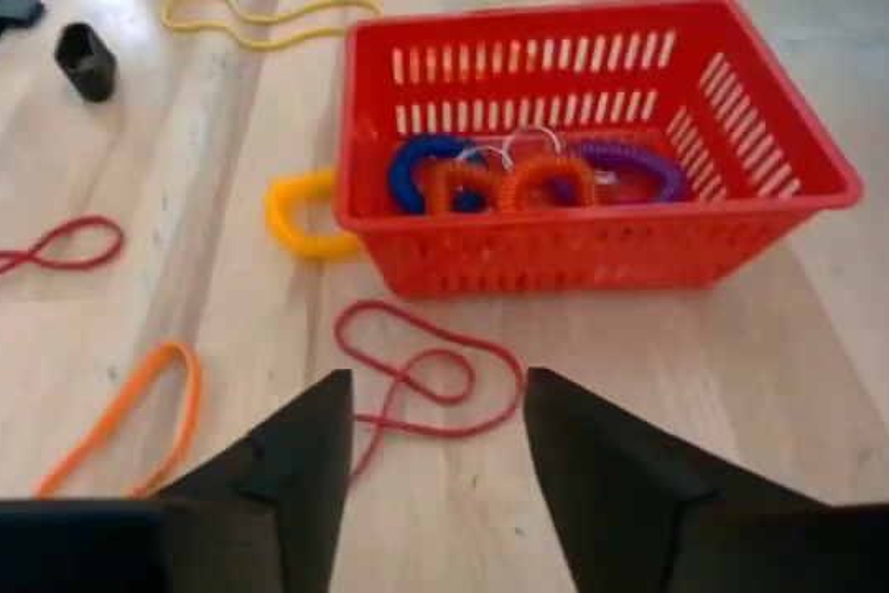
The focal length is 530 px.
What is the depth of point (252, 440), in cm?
7.3
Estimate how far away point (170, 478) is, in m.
0.179
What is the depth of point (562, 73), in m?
0.231
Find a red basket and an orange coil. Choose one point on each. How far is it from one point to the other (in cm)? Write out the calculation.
Red basket: pixel (659, 73), depth: about 22.9 cm
Orange coil: pixel (542, 167), depth: about 20.9 cm
Gap across the image: about 7.3 cm
Depth gap = 22.9 - 20.9 = 2.0 cm
Distance = sqrt(gap across the image^2 + depth gap^2) = sqrt(7.3^2 + 2.0^2) = 7.6 cm
